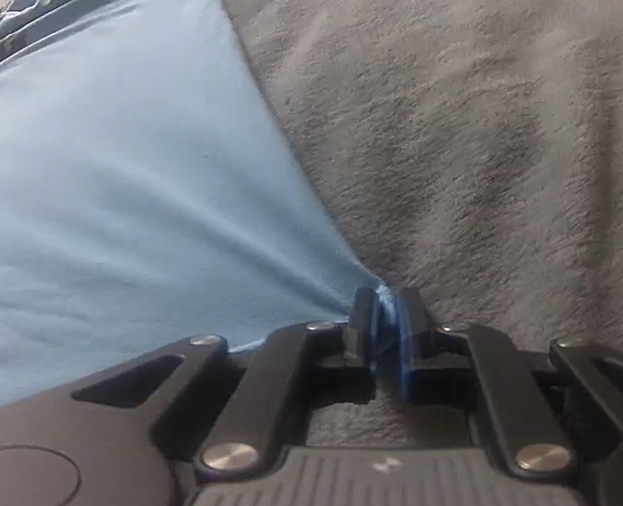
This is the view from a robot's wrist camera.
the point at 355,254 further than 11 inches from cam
No
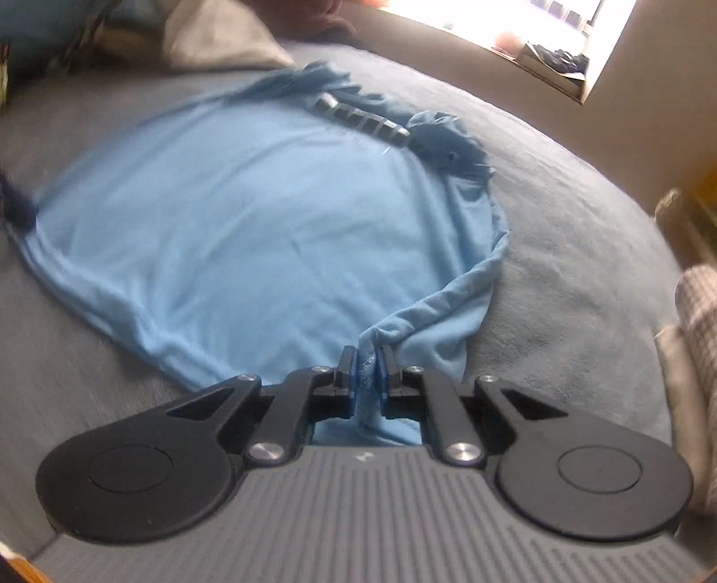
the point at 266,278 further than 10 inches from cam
No
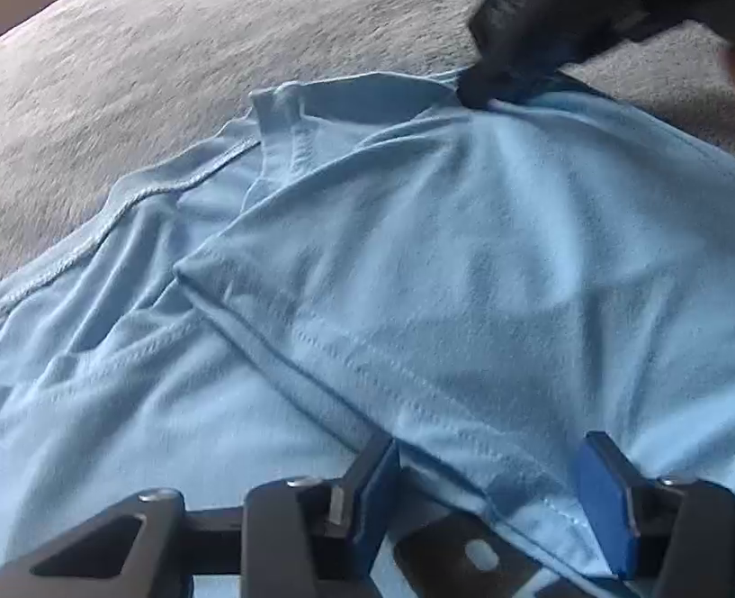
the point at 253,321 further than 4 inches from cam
Yes
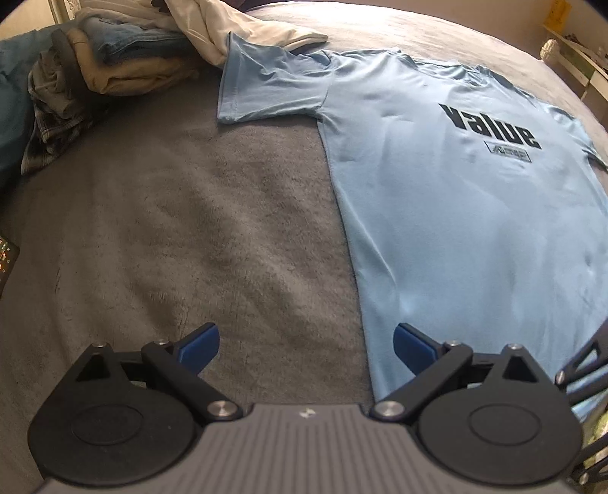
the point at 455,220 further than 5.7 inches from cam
Yes
